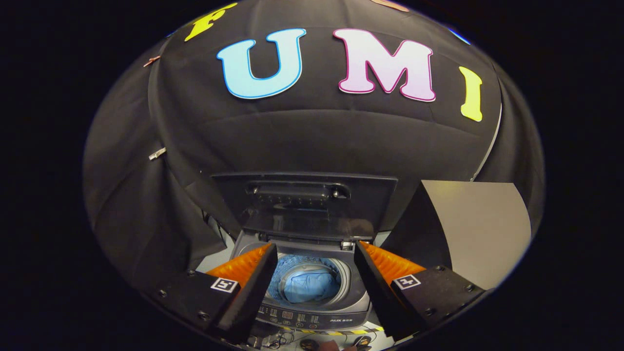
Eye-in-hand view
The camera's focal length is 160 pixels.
Q1. how far is the spot at (255, 135) from the spot at (254, 230) in real life
A: 419 millimetres
B: 211 millimetres
A1. A

Q2. Is the spot at (184, 191) nearer to the point the photo was taken from than the spot at (255, 135)?
A: Yes
B: No
A2. B

Q3. If you stretched a string from the spot at (184, 191) straight to the spot at (271, 97), how long would it be?
A: 842 millimetres
B: 501 millimetres
A3. A

Q4. checking depth order, the spot at (254, 230) or the spot at (271, 97) nearer the camera?
A: the spot at (271, 97)
B: the spot at (254, 230)
A4. B

Q5. Need depth of the spot at (354, 204) from the camera.
A: 477 millimetres
B: 295 millimetres
A5. B

Q6. How far away does the spot at (408, 140) sit from the point where this was shot?
A: 526 millimetres
B: 350 millimetres
A6. A

Q7. Determine the distance from the spot at (233, 93) to the spot at (354, 204).
A: 612 millimetres
B: 3153 millimetres
C: 1057 millimetres
D: 1825 millimetres
A7. A

